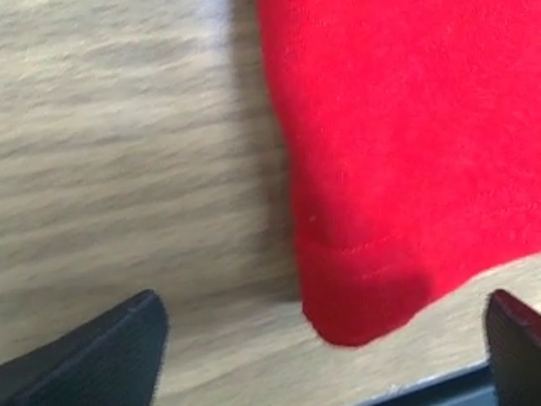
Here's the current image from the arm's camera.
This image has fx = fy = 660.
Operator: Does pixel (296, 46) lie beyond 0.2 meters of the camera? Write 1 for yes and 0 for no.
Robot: 0
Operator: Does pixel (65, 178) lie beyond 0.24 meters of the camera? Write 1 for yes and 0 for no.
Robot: 0
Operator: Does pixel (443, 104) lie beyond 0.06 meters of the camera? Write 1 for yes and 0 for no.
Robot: 1
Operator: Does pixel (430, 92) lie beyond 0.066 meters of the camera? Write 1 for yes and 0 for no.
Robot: 1
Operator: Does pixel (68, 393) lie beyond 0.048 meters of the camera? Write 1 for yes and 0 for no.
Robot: 1
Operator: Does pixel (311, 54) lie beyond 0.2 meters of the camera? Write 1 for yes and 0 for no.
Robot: 0
